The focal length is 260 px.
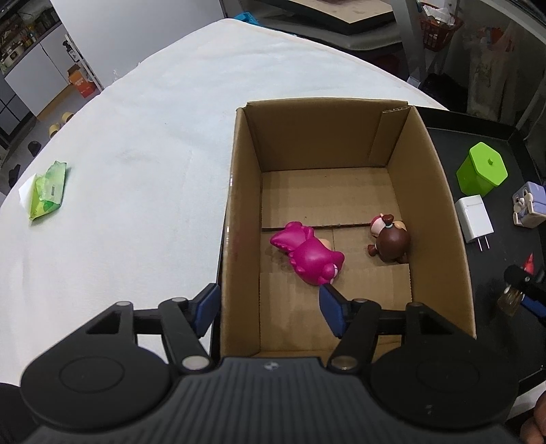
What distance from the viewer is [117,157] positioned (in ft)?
1.073

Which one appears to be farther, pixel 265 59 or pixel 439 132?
pixel 265 59

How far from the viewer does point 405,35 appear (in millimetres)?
348

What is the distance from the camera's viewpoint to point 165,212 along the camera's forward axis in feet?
0.876

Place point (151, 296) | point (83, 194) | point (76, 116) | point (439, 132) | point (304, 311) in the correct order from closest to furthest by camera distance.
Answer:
1. point (304, 311)
2. point (151, 296)
3. point (439, 132)
4. point (83, 194)
5. point (76, 116)

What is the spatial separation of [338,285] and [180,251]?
15.5 centimetres

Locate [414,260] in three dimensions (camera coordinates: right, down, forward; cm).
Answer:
(12.0, 2.7, 18.5)

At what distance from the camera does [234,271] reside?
14.4 centimetres

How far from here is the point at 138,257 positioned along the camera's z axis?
25.0 cm

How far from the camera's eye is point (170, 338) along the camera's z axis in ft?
0.230

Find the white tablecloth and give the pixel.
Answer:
(136, 170)

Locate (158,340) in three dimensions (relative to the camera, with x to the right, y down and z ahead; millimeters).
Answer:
(-109, 109, 212)

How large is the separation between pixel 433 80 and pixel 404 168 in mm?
615

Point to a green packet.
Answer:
(47, 190)

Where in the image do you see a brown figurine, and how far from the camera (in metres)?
(391, 239), 0.186 metres

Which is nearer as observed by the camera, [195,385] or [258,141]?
[195,385]

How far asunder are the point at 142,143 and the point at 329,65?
1.030ft

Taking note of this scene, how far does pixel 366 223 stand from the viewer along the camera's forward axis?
0.220 m

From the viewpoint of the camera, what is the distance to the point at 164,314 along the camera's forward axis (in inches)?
3.36

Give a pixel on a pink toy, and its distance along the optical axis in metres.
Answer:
(307,254), 0.186 metres

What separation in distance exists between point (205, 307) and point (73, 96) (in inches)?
93.73

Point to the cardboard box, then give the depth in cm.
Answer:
(238, 204), 16.2 cm
